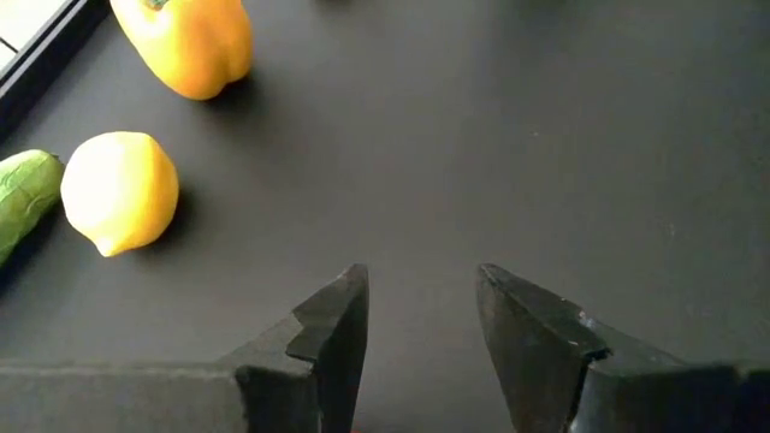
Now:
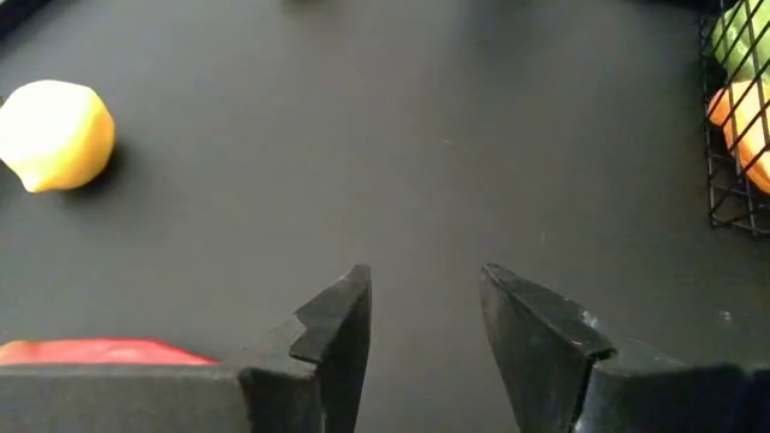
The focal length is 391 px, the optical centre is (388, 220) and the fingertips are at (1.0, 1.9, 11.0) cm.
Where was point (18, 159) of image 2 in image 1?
[88, 224]
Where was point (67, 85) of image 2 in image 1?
[125, 136]
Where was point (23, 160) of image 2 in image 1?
[93, 225]
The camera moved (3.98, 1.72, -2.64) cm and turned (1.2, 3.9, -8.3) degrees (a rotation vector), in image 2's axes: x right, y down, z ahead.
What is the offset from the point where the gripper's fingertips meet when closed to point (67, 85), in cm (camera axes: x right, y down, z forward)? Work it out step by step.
In image 1: (125, 136)
Lens distortion: small
Corrected for the turn = (125, 136) rotated by (-1.2, -3.9, 8.3) degrees = (101, 100)
Parallax in x = 101 - 67 = 34 px
Pixels from centre = 101 - 388 = -287 px
Depth = (focal length · move right - pixels from centre · move ahead) / parallax = (391 · 3.98 - (-287) · (-2.64)) / 34 = (1556.18 - 757.68) / 34 = 798.5 / 34 = 23.5 cm
Right of the camera ≈ -19.5 cm
Down from the camera ≈ -8.2 cm
Offset = (right, down, depth) - fingertips = (-19.5, -8.2, 23.5) - (1.0, 1.9, 11.0) = (-20.5, -10.1, 12.5) cm
Would the fingertips close on that exact spot? no
